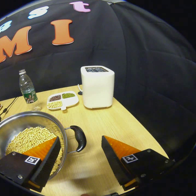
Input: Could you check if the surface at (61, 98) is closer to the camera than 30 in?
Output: yep
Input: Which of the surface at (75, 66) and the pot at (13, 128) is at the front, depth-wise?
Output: pot at (13, 128)
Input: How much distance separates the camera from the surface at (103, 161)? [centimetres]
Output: 16.0
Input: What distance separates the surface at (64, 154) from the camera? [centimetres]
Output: 11.4
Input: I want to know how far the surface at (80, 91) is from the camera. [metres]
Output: 0.512
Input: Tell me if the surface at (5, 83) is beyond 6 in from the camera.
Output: yep
